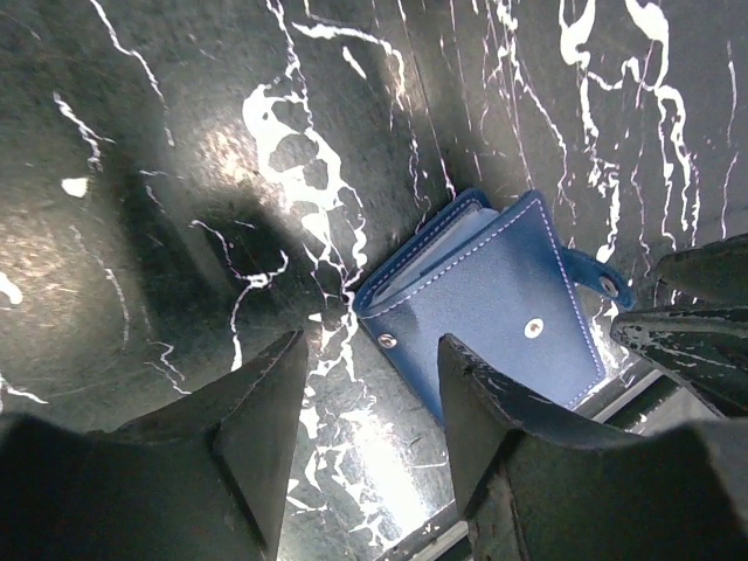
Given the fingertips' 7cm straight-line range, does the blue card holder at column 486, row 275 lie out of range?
nope
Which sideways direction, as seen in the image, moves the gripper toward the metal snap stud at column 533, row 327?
right
